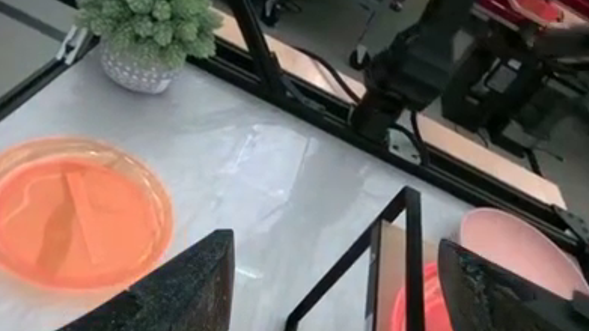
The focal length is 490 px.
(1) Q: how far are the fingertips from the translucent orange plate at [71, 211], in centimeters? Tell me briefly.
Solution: Close to 34 cm.
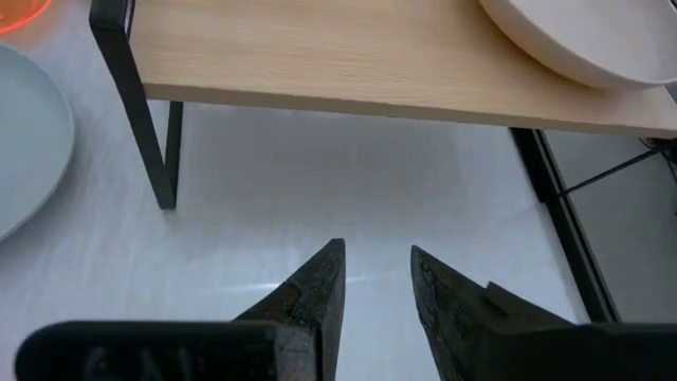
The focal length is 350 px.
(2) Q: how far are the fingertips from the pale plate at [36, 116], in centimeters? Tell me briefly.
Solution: Close to 30 cm.
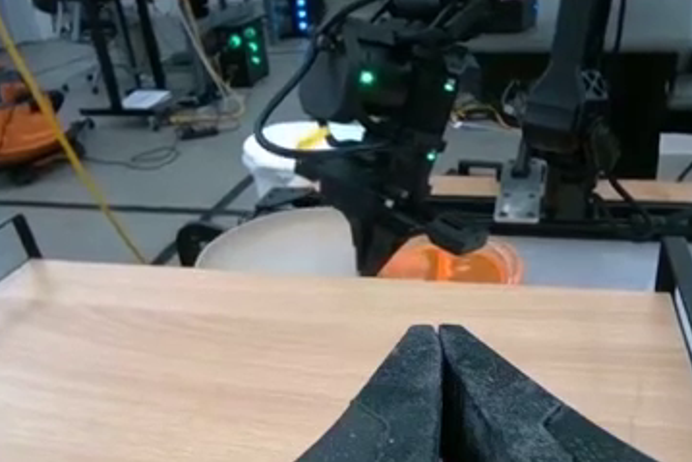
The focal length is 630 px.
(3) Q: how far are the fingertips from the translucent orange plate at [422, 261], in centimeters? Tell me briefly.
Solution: Close to 44 cm.
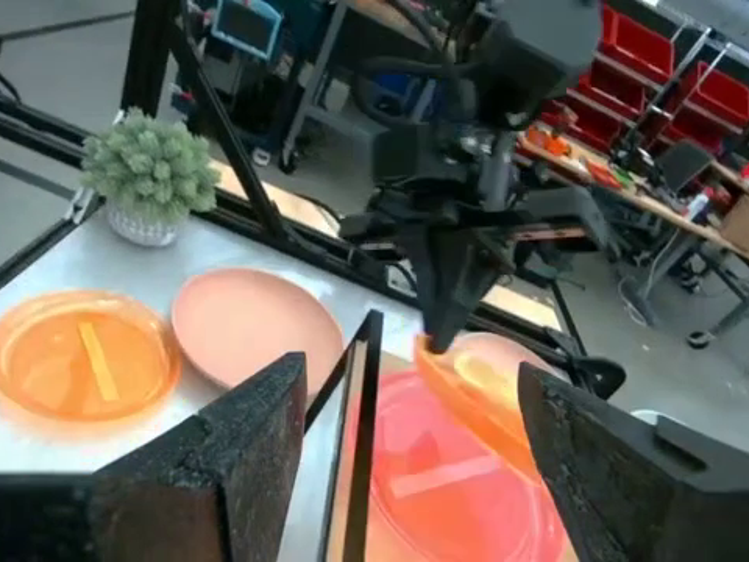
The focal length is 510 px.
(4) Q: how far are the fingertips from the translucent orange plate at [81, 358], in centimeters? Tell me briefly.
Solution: Close to 42 cm.
